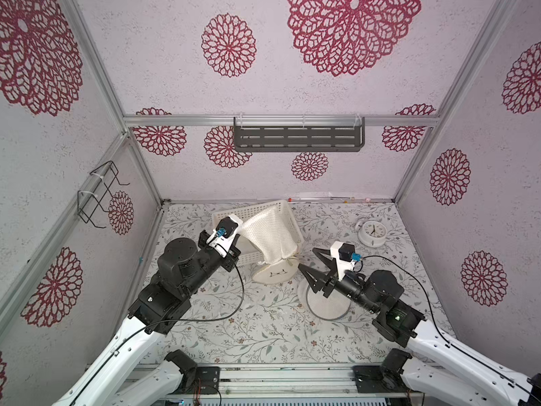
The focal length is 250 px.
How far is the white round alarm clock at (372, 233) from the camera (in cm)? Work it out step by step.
Edges: (358, 233), (387, 233)
Physical size ≈ 11.6 cm
Apparent size = 387 − 358 = 29 px
Depth = focal length × physical size / apparent size = 250 × 11.6 / 29 = 100.0 cm
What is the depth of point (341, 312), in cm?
84.0
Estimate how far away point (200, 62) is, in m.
0.818
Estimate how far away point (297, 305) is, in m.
0.904
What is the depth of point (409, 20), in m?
0.739
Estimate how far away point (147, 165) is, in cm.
110.6
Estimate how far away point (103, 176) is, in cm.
79.9
